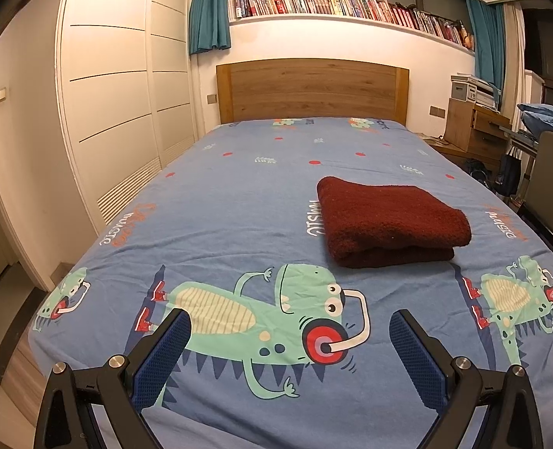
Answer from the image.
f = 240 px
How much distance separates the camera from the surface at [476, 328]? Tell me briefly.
Roughly 24 centimetres.
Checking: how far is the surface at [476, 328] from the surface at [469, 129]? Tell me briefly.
Around 190 centimetres, point to point.
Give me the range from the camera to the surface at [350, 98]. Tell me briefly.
Close to 169 centimetres.
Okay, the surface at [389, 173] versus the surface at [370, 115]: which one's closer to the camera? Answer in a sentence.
The surface at [389, 173] is in front.
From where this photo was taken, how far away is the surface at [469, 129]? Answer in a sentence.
The surface at [469, 129] sits about 134 centimetres away.
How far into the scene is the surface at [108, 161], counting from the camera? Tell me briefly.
94 centimetres, roughly.
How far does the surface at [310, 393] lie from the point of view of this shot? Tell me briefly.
Approximately 22 centimetres.
